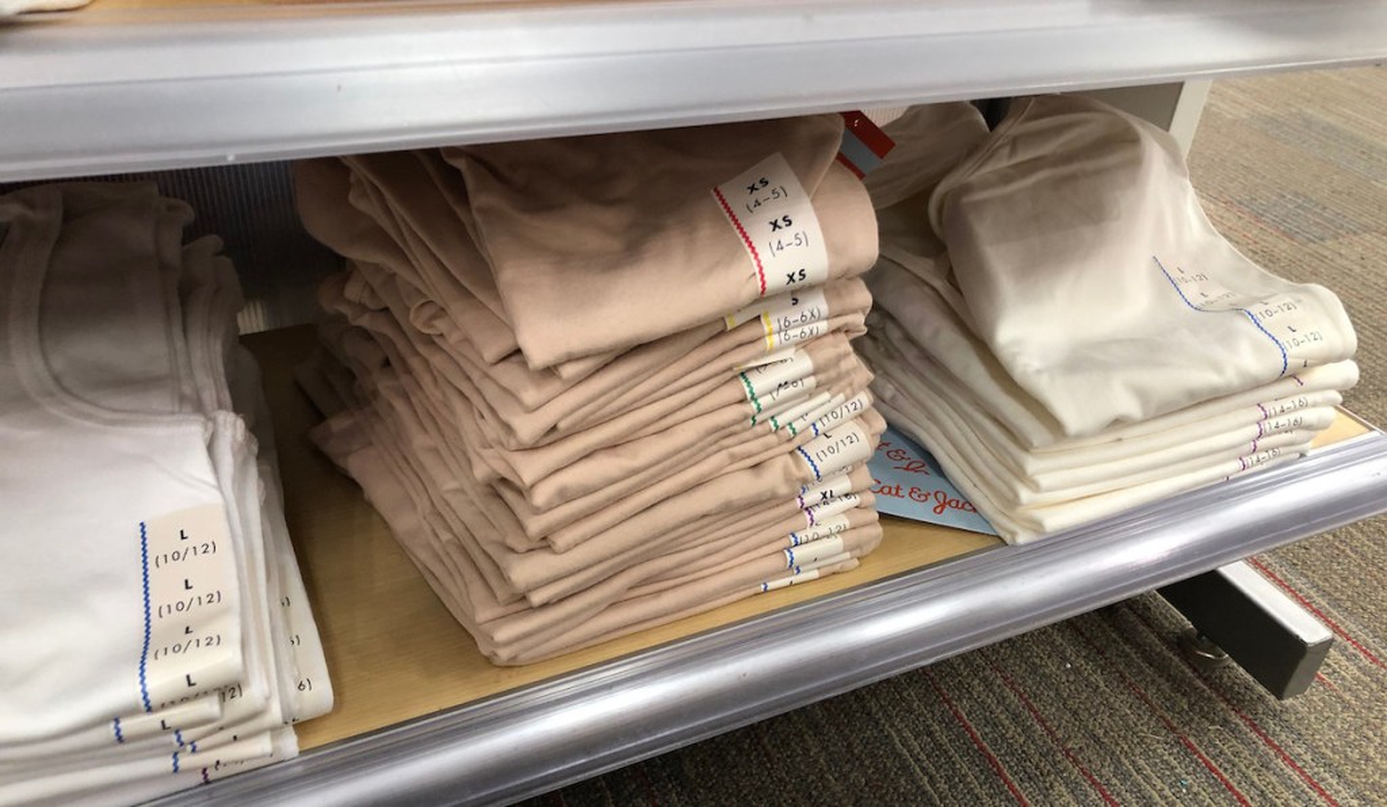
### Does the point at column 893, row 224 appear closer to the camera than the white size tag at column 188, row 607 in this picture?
no

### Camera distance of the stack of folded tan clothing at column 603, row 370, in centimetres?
approx. 71.8 cm

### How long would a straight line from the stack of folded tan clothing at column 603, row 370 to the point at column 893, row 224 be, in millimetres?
approx. 337 mm

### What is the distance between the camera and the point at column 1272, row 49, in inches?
approx. 28.4 in

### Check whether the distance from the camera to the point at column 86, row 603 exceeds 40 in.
no

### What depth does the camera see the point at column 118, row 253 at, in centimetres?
approx. 81.1 cm

